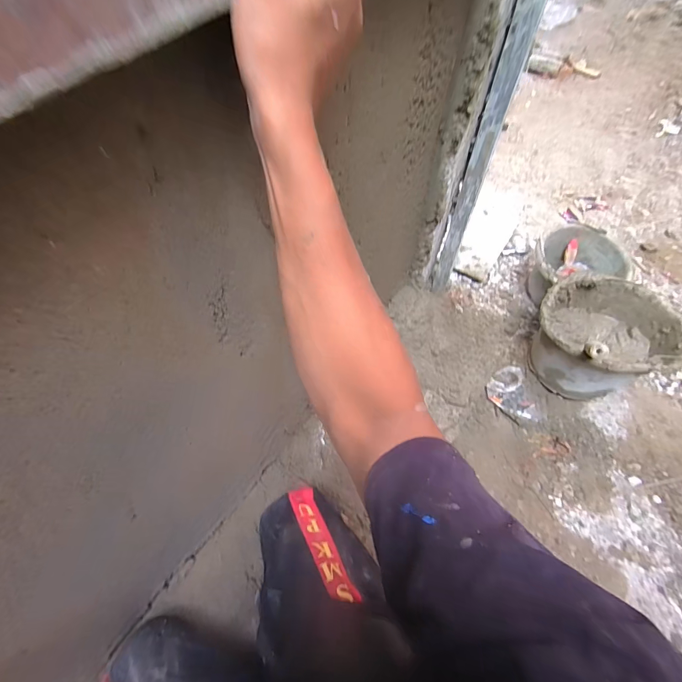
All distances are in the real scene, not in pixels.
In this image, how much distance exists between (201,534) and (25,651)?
29.3 centimetres

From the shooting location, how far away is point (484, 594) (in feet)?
0.557

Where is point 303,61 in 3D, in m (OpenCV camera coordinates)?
(-0.023, -0.170, 0.221)

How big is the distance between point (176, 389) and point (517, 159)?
1515 millimetres

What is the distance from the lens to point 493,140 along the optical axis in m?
0.666

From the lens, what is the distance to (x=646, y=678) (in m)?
0.131

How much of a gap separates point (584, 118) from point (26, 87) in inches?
75.90

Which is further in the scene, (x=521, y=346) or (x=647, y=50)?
(x=647, y=50)

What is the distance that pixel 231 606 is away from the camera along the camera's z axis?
0.687 metres

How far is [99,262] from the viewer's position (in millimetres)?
262

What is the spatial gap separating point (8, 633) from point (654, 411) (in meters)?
1.213

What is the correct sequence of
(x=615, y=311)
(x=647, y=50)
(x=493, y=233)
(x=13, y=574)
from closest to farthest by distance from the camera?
(x=13, y=574) → (x=615, y=311) → (x=493, y=233) → (x=647, y=50)

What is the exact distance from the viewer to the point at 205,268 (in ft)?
1.160

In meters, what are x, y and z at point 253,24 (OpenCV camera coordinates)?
(-0.050, -0.179, 0.206)

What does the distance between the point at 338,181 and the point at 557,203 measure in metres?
1.143

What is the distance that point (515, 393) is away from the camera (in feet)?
2.994

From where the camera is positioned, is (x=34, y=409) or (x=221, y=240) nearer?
(x=34, y=409)

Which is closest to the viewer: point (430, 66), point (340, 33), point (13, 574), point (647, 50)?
point (340, 33)

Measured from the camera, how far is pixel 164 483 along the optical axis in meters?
0.485

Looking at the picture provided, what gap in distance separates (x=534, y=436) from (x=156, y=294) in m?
0.889

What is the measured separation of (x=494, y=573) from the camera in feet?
0.581

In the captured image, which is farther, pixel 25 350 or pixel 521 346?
pixel 521 346

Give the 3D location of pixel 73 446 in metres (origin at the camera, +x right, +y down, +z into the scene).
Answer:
(-0.242, 0.095, 0.327)
